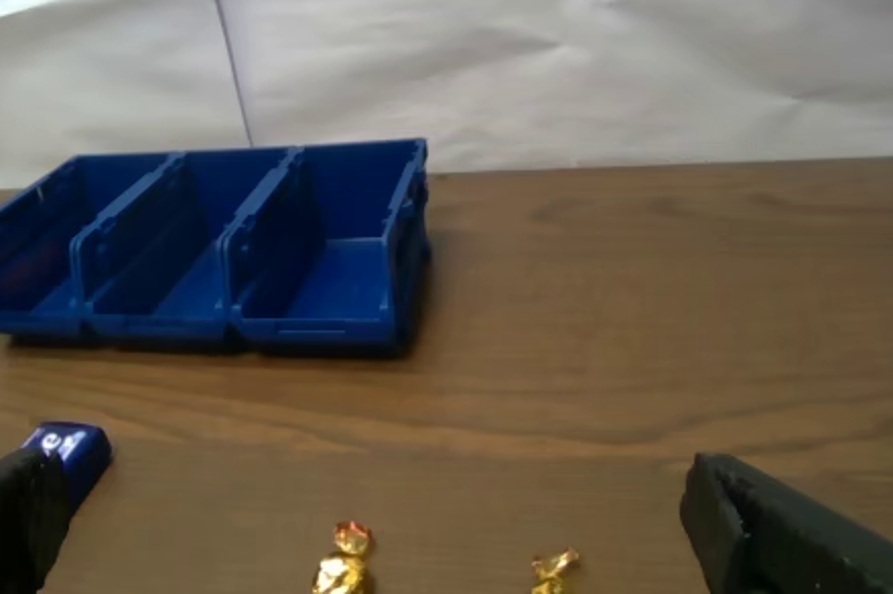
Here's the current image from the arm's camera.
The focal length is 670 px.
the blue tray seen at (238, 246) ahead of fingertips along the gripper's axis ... 10.7 inches
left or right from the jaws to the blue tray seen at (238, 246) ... left
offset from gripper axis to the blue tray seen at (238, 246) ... 3.5 inches to the left / 4.3 inches down
